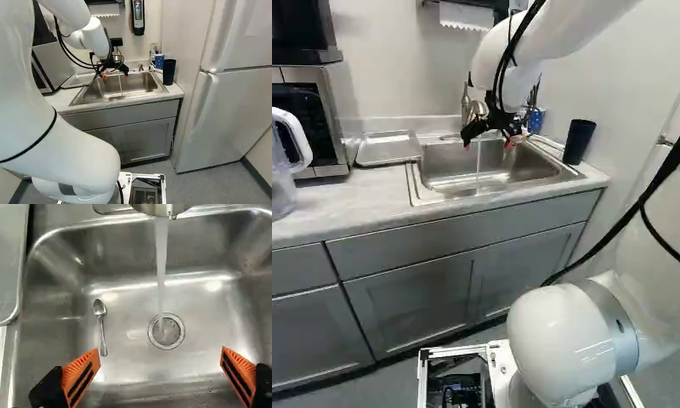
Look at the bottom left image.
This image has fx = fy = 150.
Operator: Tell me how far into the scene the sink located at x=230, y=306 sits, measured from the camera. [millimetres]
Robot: 444 mm
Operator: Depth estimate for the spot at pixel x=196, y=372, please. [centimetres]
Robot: 41.0 cm
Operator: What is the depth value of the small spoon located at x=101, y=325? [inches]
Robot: 19.4 in
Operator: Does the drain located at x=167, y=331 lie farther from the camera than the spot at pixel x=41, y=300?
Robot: yes
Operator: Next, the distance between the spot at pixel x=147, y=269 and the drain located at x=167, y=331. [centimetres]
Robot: 19.7 cm
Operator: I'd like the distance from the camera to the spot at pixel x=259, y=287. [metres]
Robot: 0.369 m
